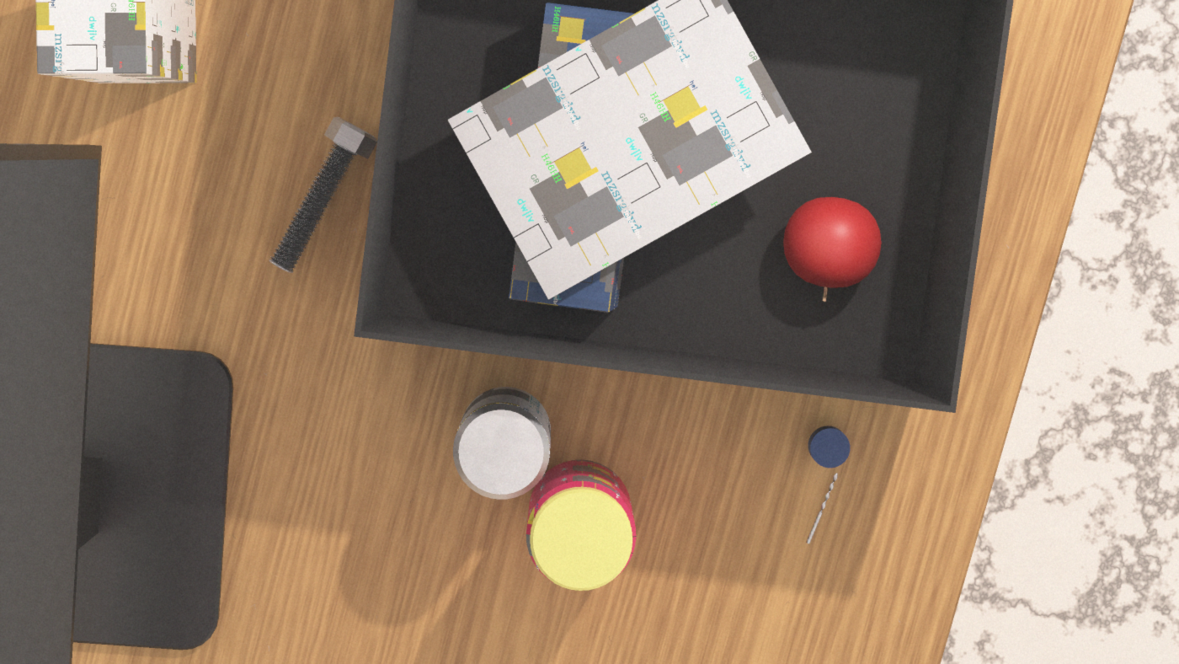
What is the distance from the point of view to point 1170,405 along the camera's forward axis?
99.26 inches

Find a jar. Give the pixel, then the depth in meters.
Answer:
(580, 525), 1.585 meters

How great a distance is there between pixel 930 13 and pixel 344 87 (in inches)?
16.84

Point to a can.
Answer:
(503, 443)

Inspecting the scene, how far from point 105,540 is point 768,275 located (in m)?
0.52

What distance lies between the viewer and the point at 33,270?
1392 millimetres

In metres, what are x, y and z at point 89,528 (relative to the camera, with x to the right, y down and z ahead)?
(-0.357, 0.141, 1.677)

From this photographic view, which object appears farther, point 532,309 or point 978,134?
point 532,309

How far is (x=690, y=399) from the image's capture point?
1.72m

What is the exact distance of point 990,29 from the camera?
1.58 m

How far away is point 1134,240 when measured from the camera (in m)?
2.51

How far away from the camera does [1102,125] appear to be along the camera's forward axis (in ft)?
8.19

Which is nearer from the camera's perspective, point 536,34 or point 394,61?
point 394,61

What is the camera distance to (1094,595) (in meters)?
2.54

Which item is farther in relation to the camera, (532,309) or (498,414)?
(532,309)

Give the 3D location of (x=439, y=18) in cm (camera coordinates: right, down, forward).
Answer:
(-10.8, -22.6, 169.2)

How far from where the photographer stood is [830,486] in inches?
67.80

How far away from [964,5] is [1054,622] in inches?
40.65

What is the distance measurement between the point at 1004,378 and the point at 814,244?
19.1 centimetres
